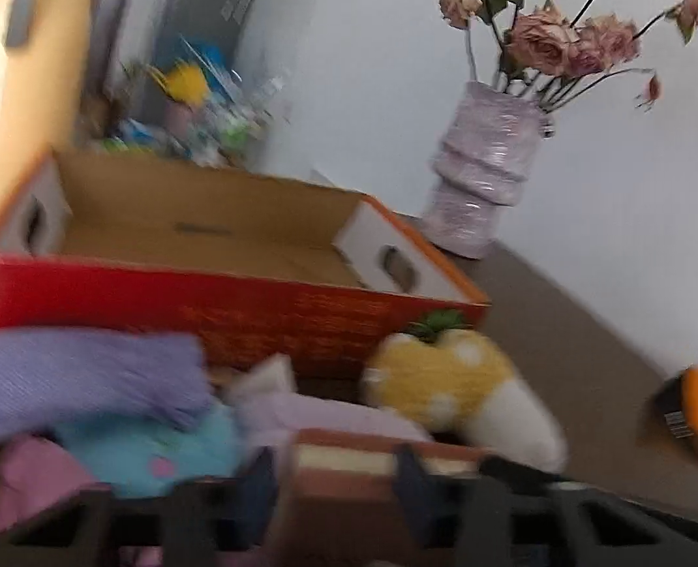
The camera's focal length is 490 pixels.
farthest of the spot at pixel (363, 175) and the spot at pixel (34, 470): The spot at pixel (363, 175).
camera-to-spot at pixel (137, 290) distance: 23.4 cm.
depth reading for the spot at pixel (336, 37): 157.3 cm.
farther from camera (the spot at pixel (321, 557) vs the spot at pixel (646, 475)): The spot at pixel (646, 475).
the spot at pixel (261, 51) range from camera: 218.9 cm.
Euclidean the spot at pixel (261, 51)–the spot at pixel (646, 475): 236.1 cm.
d(the spot at pixel (321, 557), the spot at pixel (336, 37)): 172.0 cm.
